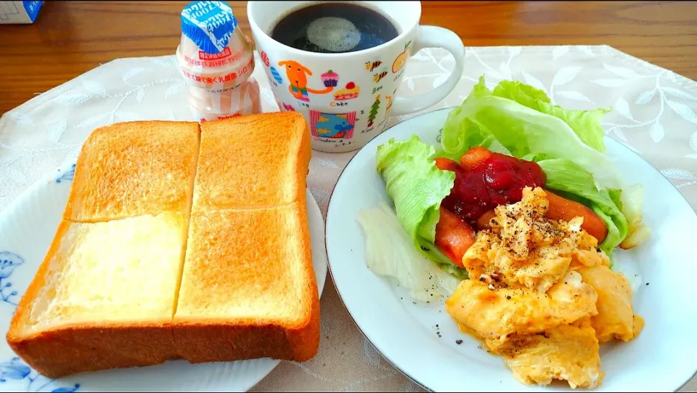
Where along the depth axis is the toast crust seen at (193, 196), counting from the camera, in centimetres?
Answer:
About 31.9 cm
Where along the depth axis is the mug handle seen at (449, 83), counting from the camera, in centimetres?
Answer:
About 38.0 cm
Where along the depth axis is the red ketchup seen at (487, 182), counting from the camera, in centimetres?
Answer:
About 32.0 cm
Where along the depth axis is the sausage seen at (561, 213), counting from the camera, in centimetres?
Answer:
About 31.6 cm
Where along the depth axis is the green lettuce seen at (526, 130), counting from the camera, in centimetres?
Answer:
About 35.2 cm
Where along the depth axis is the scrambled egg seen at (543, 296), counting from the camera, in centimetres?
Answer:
About 27.4 cm
